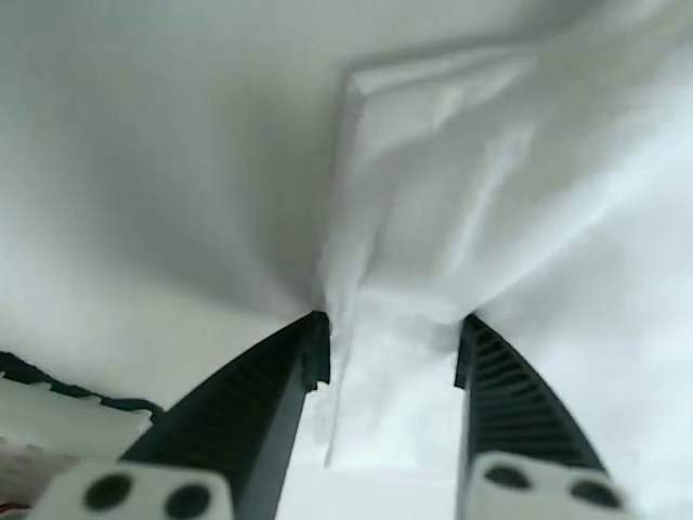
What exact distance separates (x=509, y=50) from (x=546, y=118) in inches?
0.64

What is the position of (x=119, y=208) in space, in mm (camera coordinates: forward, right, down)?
(104, -50, -11)

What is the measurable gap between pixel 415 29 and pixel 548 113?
3.3cm

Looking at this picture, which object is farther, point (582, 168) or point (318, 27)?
point (582, 168)

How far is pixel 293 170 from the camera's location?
0.095 m

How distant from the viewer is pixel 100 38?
0.085 m

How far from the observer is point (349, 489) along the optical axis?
0.171 m

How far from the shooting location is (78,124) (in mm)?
94

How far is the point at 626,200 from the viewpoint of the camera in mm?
103

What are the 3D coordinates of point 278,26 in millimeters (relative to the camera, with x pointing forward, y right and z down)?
(79, -13, -38)

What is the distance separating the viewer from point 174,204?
102mm

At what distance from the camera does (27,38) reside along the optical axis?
87 millimetres

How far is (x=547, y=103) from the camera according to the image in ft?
0.311

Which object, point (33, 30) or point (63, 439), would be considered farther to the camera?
point (63, 439)

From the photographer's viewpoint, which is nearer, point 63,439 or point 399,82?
point 399,82

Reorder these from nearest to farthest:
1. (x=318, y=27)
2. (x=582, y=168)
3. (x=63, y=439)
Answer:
(x=318, y=27)
(x=582, y=168)
(x=63, y=439)

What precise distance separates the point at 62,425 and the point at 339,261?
8.6 centimetres

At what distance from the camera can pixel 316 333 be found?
118 millimetres

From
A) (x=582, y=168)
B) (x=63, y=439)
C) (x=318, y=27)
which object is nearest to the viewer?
(x=318, y=27)

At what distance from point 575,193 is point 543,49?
30mm

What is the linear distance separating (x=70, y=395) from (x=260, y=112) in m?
0.102

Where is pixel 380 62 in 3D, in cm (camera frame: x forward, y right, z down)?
(8.5, 0.4, -3.4)

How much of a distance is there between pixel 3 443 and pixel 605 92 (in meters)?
0.165
